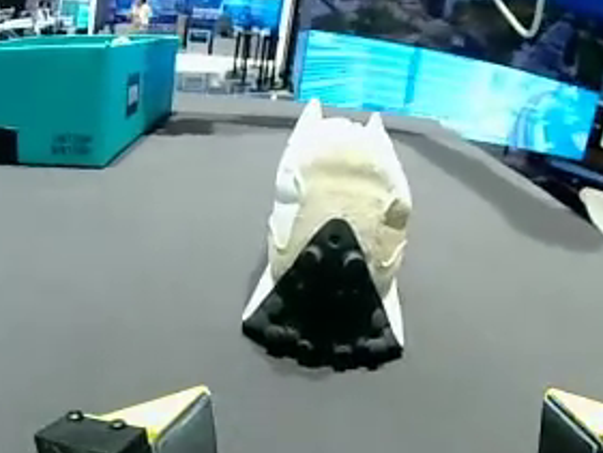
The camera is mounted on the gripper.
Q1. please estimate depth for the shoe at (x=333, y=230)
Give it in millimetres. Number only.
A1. 209

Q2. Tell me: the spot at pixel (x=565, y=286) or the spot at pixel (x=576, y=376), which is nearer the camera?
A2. spot at pixel (x=576, y=376)

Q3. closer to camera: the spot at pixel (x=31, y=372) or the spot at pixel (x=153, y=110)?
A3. spot at pixel (x=31, y=372)

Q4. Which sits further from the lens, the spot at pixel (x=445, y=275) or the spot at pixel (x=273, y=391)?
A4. spot at pixel (x=445, y=275)

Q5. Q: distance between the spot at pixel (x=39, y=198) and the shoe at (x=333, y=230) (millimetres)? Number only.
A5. 344

